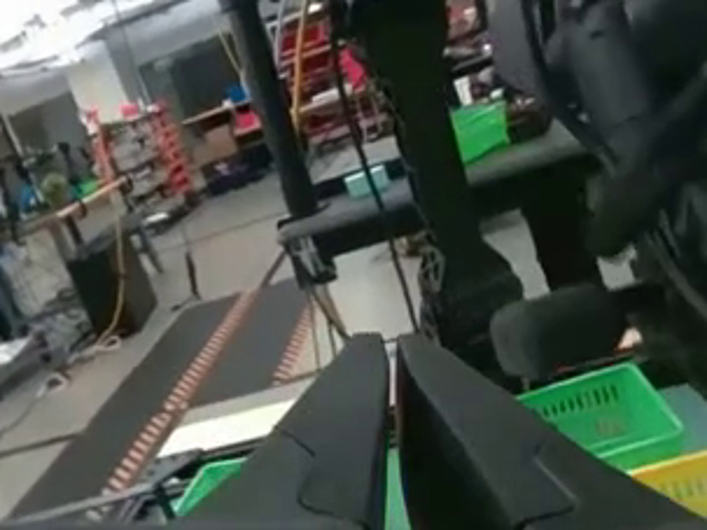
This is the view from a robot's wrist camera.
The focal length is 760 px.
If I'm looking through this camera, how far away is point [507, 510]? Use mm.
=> Estimated at 62 mm.
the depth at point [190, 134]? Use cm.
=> About 516.0 cm.
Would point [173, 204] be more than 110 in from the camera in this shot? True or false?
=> True.
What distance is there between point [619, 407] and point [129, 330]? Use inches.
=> Looks like 157.3 in.
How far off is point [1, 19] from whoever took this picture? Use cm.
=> About 478.9 cm.
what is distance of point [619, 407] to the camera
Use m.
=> I'd say 0.616 m.
